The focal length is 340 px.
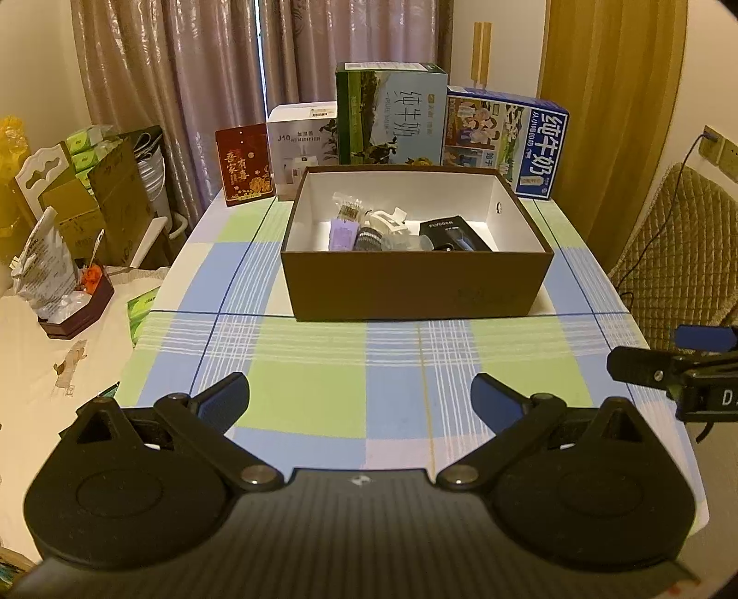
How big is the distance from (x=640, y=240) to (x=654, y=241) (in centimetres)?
5.8

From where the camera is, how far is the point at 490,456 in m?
0.065

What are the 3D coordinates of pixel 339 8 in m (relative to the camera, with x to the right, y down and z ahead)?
(-0.085, -1.164, 1.051)

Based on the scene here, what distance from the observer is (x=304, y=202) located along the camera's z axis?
0.540 metres

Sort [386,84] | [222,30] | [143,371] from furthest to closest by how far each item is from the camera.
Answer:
[222,30] > [386,84] > [143,371]

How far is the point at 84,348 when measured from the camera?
2.408 feet

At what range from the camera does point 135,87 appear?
3.885 ft

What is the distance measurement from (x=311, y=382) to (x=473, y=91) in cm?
63.0

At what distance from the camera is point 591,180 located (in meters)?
0.770

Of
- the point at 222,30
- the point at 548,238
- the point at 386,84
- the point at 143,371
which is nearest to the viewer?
the point at 143,371

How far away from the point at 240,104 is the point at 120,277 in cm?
92.1

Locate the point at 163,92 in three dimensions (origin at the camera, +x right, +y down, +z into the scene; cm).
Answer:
(-89.5, -91.1, 117.5)

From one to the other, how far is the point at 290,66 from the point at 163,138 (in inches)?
27.20

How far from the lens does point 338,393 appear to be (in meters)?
0.388

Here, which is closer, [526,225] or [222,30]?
[526,225]

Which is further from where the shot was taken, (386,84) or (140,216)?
(140,216)

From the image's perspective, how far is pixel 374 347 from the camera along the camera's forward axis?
0.436 m

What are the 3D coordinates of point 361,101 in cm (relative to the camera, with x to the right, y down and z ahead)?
(0.2, -34.2, 54.8)

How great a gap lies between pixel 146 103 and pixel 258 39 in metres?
0.644

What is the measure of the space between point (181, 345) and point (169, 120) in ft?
4.496

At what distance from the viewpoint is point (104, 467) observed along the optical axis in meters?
0.050

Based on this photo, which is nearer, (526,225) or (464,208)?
(526,225)

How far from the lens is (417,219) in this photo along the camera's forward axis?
0.627 metres
